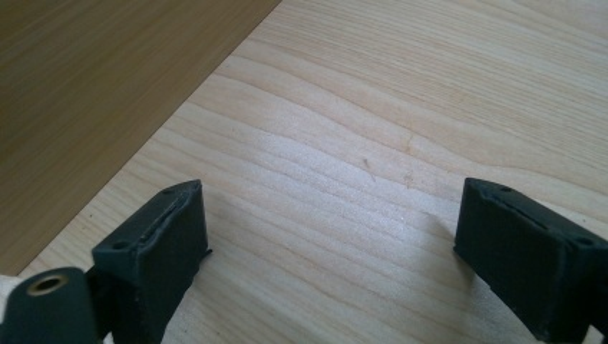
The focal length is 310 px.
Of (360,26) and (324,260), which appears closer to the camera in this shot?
(324,260)

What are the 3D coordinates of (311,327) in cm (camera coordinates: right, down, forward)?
(0.3, 4.4, 8.9)

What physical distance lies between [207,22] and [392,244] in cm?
10.8

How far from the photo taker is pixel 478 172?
0.11 m

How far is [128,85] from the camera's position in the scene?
102 mm

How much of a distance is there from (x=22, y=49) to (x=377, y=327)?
0.379 feet

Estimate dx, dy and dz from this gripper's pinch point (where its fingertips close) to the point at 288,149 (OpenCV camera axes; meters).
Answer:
(-0.014, -0.017, 0.006)

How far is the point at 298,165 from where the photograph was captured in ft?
0.38

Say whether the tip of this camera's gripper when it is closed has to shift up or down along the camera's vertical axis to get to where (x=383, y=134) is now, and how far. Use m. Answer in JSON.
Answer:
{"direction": "up", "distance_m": 0.023}

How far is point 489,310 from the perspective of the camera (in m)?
0.09

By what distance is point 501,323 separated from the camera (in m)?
0.09

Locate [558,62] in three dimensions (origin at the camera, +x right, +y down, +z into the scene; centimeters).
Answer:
(11.6, -5.0, 14.0)

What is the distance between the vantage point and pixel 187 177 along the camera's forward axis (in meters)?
0.11

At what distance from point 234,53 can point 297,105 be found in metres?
0.04

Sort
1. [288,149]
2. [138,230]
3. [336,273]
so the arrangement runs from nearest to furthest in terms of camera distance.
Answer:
[138,230] < [336,273] < [288,149]

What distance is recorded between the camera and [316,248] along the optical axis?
0.327ft

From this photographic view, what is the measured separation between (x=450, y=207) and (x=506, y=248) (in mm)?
37

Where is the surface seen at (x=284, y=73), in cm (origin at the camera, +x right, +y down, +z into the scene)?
(-0.8, -4.4, 13.7)

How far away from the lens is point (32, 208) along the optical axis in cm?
9.1

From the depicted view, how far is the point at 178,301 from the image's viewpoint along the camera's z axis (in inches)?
2.88

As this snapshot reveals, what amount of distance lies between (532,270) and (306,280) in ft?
0.19

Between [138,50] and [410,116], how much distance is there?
0.333ft

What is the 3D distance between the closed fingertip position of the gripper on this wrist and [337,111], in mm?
37

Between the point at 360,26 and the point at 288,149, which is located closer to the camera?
the point at 288,149

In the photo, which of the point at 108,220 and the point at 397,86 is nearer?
the point at 108,220

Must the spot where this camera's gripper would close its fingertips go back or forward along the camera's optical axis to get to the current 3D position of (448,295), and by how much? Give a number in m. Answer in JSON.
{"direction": "back", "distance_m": 0.020}

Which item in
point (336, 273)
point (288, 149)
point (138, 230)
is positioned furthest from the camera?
point (288, 149)
